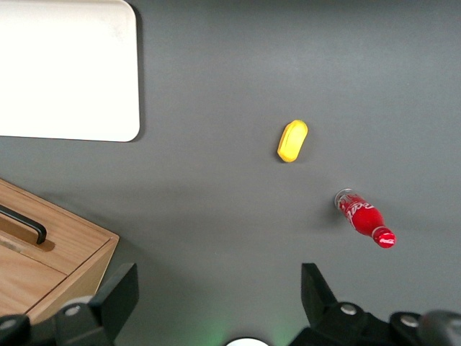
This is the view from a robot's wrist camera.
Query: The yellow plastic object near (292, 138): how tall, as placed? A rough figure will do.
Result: It's 4 cm tall.
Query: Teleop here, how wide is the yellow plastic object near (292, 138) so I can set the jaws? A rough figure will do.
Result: It's about 4 cm across.
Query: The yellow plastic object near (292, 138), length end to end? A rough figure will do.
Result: My estimate is 8 cm.
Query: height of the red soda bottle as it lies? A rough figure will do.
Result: Its top is 18 cm up.
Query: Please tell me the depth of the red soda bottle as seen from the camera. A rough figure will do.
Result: 46 cm.
